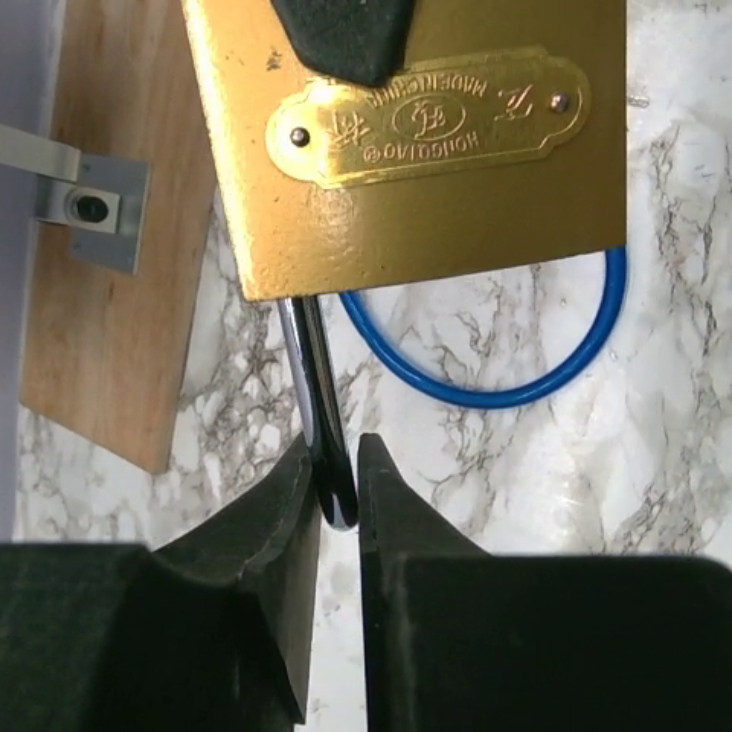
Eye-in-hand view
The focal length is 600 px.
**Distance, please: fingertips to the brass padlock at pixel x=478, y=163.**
I estimate 7.8 cm.

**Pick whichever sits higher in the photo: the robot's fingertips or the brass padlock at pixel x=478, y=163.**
The brass padlock at pixel x=478, y=163 is higher in the photo.

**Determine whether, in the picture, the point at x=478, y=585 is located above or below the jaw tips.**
In the picture, the point at x=478, y=585 is below the jaw tips.

